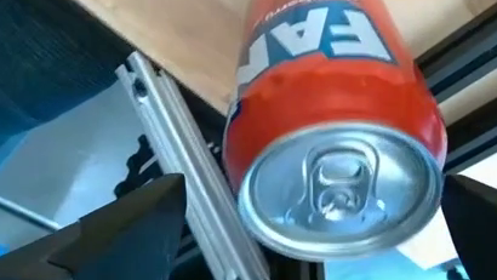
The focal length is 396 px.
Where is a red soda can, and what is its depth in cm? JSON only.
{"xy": [332, 148], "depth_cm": 10.6}
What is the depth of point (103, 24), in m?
0.210
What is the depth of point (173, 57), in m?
0.223
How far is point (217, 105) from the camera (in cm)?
24.5
